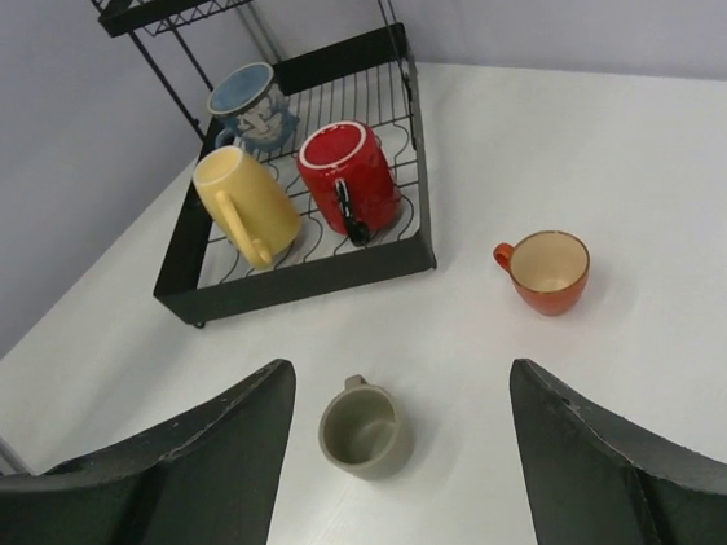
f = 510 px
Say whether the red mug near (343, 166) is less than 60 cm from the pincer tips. yes
